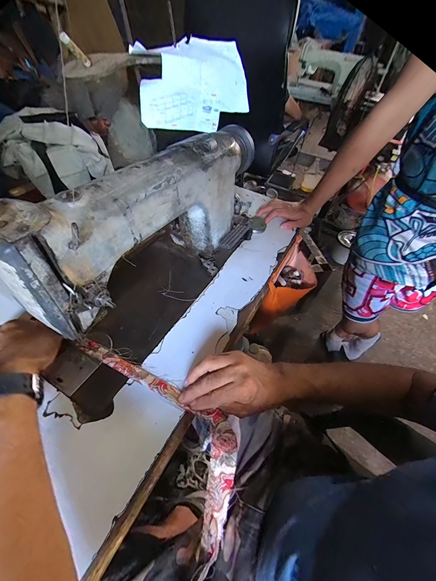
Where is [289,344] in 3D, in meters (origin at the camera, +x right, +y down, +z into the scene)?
(0.376, 0.285, 1.275)

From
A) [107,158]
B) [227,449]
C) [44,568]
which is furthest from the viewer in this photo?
[107,158]

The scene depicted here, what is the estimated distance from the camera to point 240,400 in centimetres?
31.6

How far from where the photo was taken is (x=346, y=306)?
2.662ft

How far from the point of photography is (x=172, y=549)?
16.11 inches

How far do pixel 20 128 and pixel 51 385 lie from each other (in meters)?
1.605

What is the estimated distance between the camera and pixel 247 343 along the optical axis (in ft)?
2.286

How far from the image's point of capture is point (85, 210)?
25.0 centimetres

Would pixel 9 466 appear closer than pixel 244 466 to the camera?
Yes

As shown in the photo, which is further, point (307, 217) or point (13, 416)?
point (307, 217)

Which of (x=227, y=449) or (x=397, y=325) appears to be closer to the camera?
(x=227, y=449)

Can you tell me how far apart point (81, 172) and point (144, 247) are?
3.873 feet

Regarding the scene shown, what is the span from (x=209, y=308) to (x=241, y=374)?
161 millimetres

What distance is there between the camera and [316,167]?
2245 millimetres

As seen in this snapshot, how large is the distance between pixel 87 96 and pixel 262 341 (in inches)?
85.35

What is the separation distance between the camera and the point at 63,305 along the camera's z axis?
26.3cm

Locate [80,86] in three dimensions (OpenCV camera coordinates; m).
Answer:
(-0.980, -1.457, 1.735)

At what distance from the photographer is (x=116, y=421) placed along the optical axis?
12.92 inches

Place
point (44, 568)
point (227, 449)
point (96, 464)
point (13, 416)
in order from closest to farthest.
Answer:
1. point (44, 568)
2. point (13, 416)
3. point (96, 464)
4. point (227, 449)

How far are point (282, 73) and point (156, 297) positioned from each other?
1.255 m

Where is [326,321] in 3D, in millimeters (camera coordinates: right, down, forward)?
(627, 179, 1405)

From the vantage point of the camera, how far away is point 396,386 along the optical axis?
1.171 ft

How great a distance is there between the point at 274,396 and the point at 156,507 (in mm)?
694
